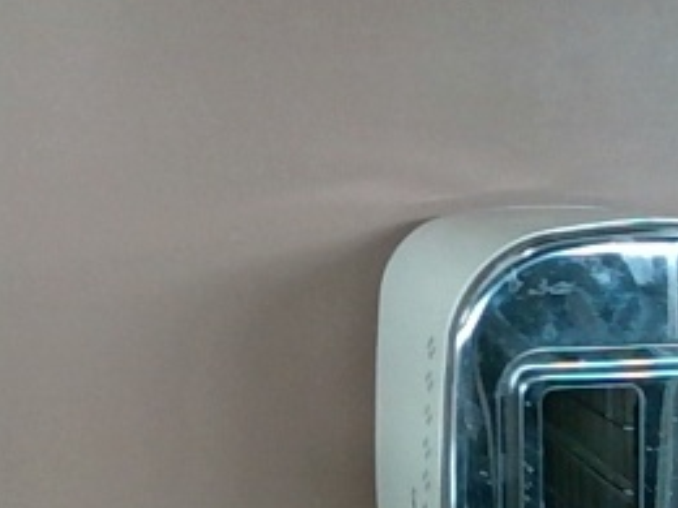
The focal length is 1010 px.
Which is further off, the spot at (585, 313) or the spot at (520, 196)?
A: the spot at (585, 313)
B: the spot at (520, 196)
B: the spot at (520, 196)
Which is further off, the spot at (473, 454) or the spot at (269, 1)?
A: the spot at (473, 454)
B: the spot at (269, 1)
B: the spot at (269, 1)
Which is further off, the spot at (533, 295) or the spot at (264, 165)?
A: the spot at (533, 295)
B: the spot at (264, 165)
B: the spot at (264, 165)
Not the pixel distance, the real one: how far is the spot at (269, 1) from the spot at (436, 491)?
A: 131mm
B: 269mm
B: 269mm
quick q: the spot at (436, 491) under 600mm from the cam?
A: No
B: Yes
B: Yes
